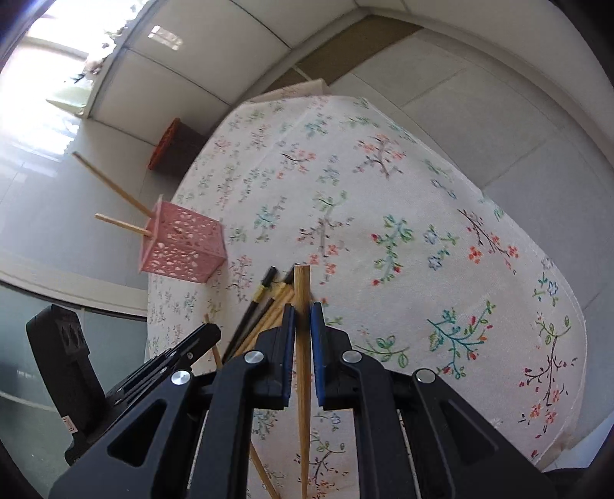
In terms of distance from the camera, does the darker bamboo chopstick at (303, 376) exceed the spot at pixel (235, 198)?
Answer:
No.
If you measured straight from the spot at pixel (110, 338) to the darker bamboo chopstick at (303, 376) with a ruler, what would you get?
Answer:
About 0.562 meters.
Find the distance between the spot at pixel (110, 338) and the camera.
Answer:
About 0.406 meters.
